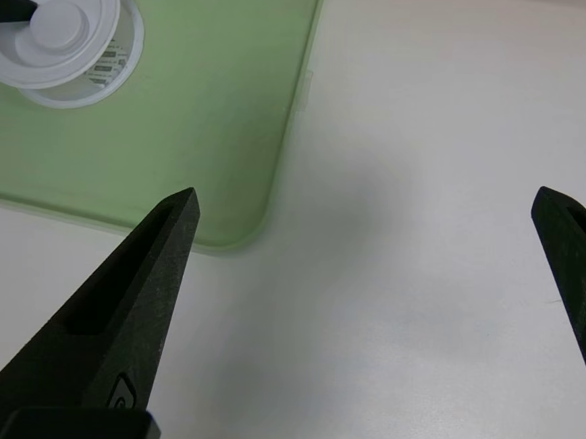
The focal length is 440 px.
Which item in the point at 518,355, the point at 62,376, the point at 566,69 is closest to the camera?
the point at 62,376

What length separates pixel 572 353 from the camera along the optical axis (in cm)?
26.1

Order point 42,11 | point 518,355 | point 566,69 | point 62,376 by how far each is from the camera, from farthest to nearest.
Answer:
point 42,11 > point 566,69 > point 518,355 > point 62,376

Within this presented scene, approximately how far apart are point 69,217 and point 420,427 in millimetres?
271

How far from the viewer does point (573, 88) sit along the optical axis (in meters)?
0.291

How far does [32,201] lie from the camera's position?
0.319 metres

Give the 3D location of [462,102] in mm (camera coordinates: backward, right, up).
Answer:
(-298, 118, 82)

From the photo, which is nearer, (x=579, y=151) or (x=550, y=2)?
(x=579, y=151)

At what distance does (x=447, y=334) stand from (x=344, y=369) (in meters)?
0.069

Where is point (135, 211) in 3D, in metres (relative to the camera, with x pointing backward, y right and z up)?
(-0.309, -0.107, 0.005)

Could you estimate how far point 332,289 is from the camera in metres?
0.285

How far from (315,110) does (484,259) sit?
6.04 inches

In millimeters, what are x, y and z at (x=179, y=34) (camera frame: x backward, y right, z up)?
(-329, -83, 137)

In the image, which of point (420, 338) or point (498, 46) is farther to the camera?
point (498, 46)

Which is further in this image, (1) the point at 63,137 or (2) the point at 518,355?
(1) the point at 63,137

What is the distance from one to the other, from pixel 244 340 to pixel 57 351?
0.225 metres

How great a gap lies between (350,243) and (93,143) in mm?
195

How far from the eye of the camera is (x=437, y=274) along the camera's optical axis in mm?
279

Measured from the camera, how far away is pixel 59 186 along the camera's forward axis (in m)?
0.318

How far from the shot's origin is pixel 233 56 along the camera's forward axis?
1.054 feet

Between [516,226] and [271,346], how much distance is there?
7.04 inches

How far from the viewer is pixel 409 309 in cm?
27.7

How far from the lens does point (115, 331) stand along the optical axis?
2.83 inches
